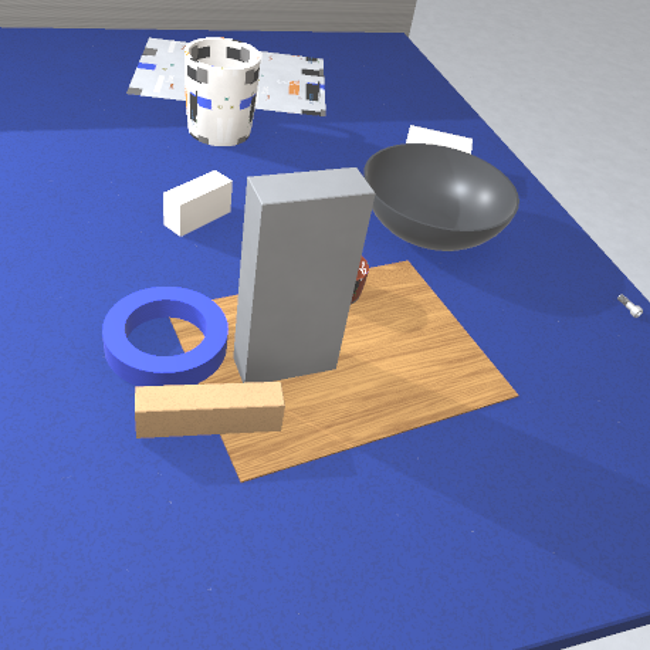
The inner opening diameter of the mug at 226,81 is 8.9 cm.
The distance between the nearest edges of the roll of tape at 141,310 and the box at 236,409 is 2.5 cm.
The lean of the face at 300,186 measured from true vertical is 90°.
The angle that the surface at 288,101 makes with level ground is 0°.
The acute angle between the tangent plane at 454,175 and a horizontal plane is 59°.
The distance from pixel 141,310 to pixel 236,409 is 16.1 cm.
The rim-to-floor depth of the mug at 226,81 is 10.7 cm.
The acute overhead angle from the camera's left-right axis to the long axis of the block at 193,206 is 49°.
